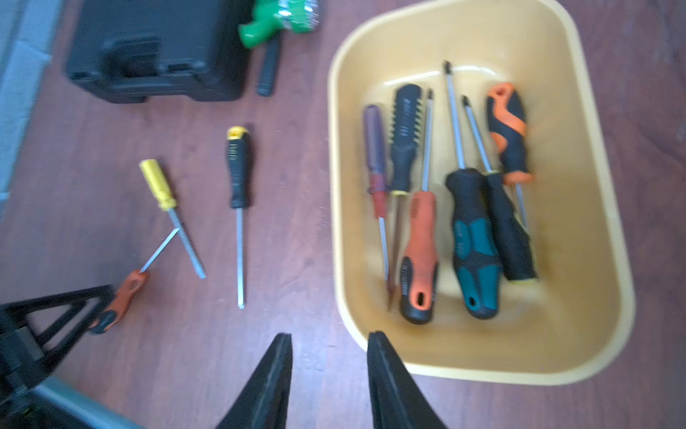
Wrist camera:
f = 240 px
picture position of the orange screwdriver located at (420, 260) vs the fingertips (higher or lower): higher
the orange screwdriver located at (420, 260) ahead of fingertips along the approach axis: 0.09m
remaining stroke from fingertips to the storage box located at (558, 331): 0.05m
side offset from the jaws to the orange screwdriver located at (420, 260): right by 0.07m
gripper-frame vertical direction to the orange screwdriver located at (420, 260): down
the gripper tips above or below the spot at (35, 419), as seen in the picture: above
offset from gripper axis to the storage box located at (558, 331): right by 0.15m, down by 0.05m
